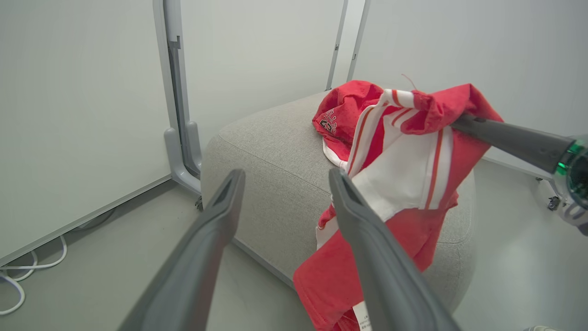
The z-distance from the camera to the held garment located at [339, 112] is 39.8 cm.
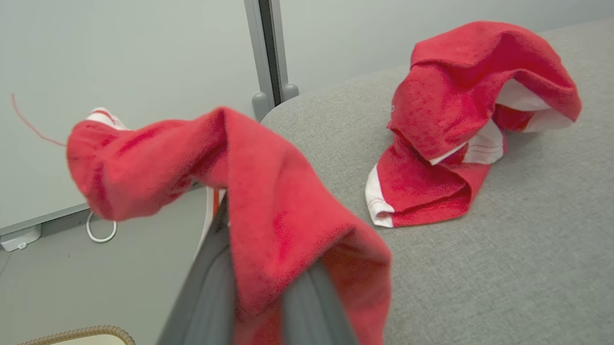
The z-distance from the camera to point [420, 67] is 26.6 cm.
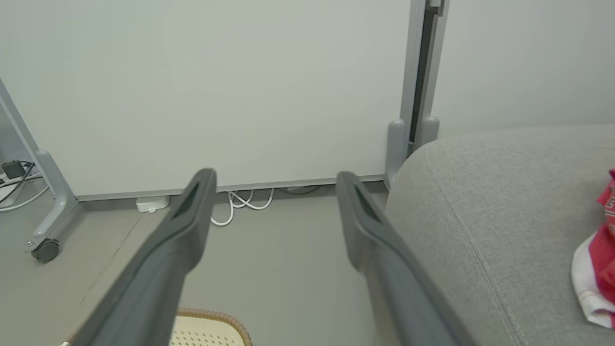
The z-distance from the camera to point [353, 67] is 68.6 cm.
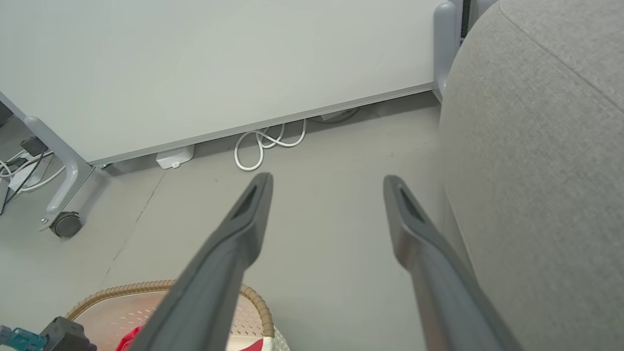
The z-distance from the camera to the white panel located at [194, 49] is 56.2 cm.
